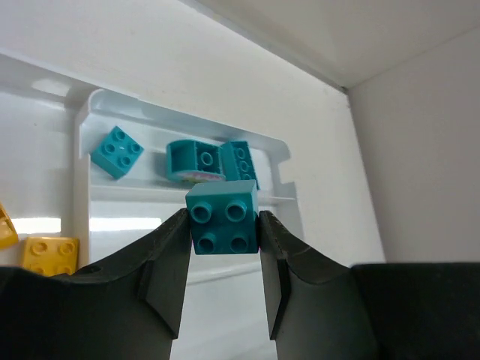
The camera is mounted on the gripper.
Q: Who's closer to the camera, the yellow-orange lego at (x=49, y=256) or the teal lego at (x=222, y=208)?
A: the teal lego
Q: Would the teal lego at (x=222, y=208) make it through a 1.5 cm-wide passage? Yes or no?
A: no
